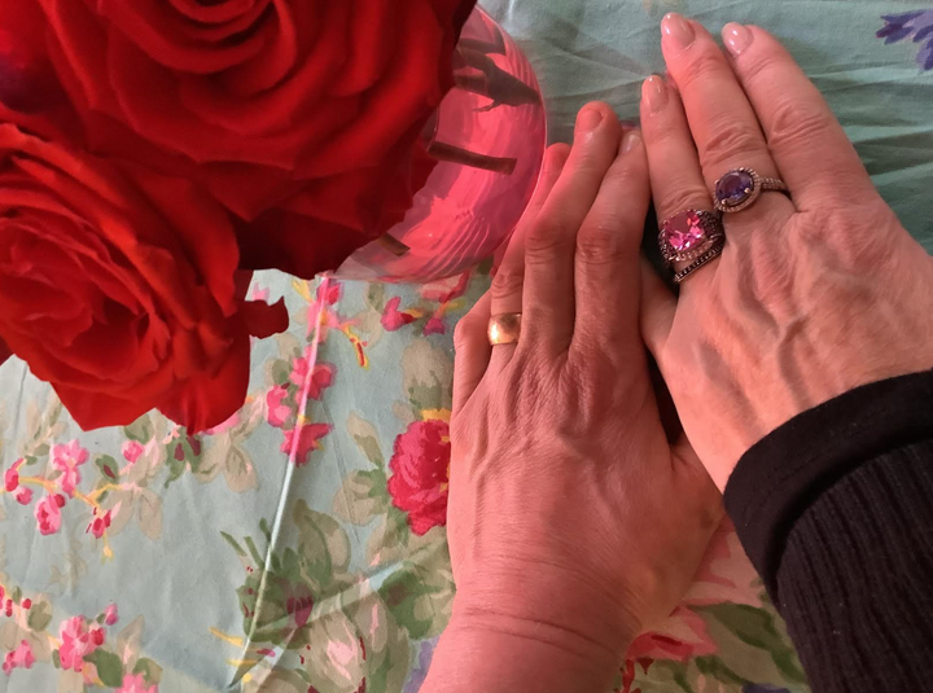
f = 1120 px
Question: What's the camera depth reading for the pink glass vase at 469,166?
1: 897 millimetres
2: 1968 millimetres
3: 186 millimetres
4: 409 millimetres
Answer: 4

